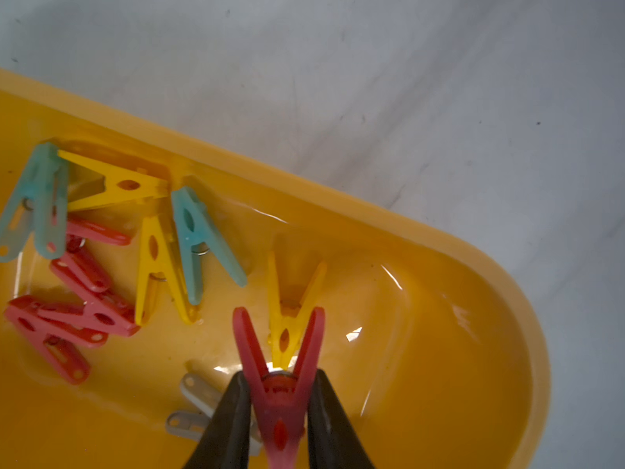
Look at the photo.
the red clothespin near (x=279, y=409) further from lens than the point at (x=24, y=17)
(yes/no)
No.
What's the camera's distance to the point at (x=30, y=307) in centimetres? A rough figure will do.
12 cm.
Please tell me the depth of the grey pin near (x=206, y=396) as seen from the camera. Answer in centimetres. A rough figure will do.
14 cm.
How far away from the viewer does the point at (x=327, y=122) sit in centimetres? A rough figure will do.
14 cm.
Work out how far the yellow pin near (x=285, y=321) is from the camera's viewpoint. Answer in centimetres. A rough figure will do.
13 cm.
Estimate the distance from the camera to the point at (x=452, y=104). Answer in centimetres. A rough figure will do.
14 cm.
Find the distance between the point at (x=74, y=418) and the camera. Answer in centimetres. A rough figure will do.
13 cm.
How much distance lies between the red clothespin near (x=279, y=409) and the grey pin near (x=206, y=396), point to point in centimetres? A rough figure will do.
9 cm.
